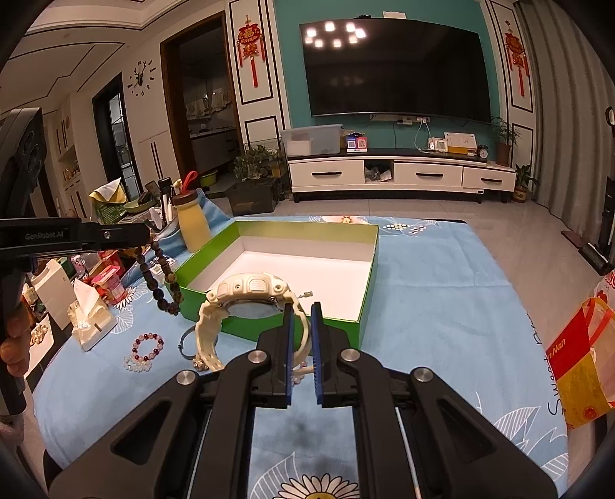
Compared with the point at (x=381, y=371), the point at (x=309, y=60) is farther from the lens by 1475 mm.
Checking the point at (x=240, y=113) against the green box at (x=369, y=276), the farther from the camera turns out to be the point at (x=240, y=113).
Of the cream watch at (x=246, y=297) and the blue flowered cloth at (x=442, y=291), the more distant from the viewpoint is the blue flowered cloth.
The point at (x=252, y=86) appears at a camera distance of 1774 mm.
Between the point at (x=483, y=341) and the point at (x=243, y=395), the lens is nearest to the point at (x=243, y=395).
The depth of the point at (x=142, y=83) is 1832 mm.
